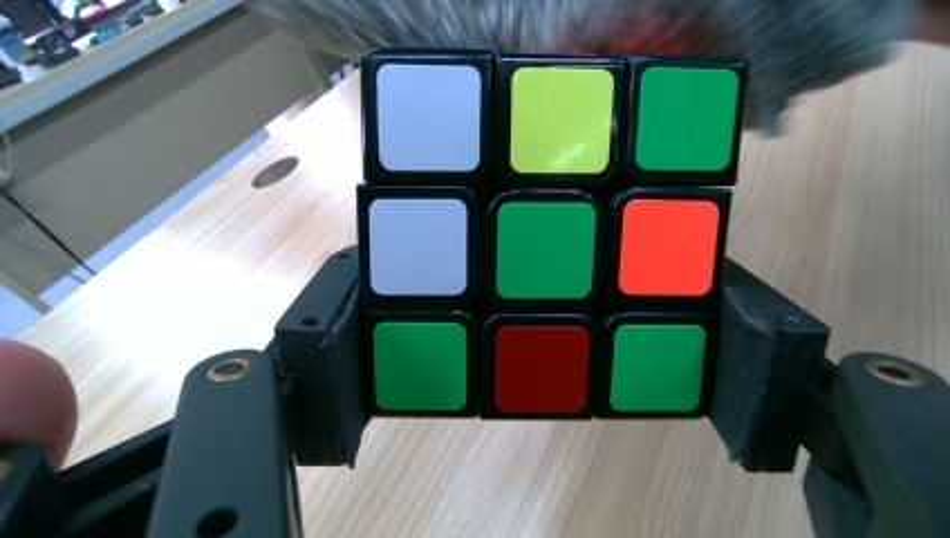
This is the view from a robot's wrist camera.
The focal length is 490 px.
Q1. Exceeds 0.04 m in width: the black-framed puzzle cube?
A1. Yes.

